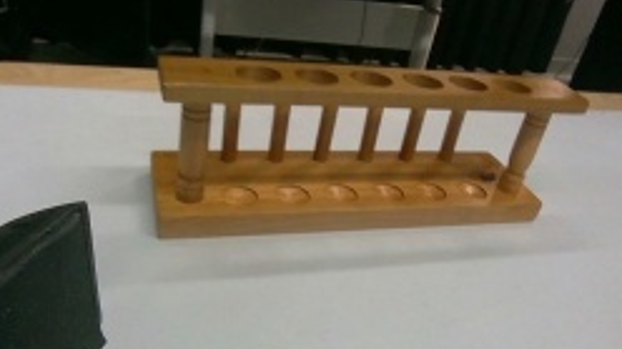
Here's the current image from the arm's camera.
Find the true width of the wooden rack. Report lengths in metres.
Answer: 0.091 m
